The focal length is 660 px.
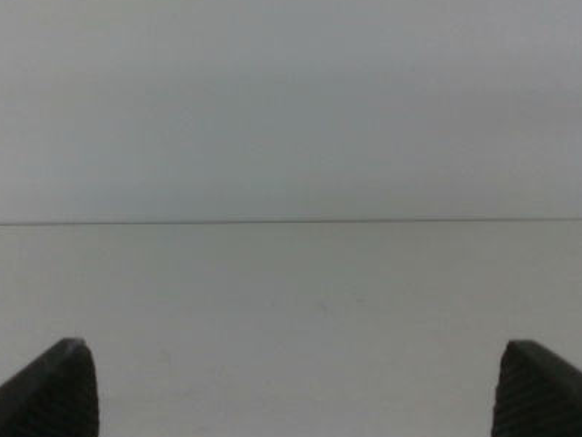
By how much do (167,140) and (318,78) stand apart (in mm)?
144

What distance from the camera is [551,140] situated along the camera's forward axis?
559mm

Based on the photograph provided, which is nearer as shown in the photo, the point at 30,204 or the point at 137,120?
the point at 137,120

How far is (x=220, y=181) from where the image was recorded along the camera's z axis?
608mm

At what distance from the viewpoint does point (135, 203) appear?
63.4cm

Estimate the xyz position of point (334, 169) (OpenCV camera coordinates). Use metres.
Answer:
(0.039, -0.044, 0.591)

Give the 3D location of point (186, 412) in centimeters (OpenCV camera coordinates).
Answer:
(-7.9, 14.8, 50.6)

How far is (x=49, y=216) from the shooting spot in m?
0.66

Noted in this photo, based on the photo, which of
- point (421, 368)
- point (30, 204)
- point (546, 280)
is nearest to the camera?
point (421, 368)

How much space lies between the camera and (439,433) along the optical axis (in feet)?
1.58

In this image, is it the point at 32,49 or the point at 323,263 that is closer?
the point at 32,49

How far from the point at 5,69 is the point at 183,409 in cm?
31.6

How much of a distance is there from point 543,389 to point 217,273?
50.1 cm

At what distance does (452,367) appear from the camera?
0.52m

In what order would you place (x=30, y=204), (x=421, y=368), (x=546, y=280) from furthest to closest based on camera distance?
(x=30, y=204), (x=546, y=280), (x=421, y=368)

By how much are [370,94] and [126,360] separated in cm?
29.4

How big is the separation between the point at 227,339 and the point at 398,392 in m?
0.14

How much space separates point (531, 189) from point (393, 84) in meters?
0.16

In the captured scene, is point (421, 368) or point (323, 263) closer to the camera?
point (421, 368)

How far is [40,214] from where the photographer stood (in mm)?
654

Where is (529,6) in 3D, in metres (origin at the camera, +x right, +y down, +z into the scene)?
(0.178, -0.158, 0.502)

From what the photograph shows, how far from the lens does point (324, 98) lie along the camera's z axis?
1.801ft

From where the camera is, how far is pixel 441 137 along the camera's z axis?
1.845ft
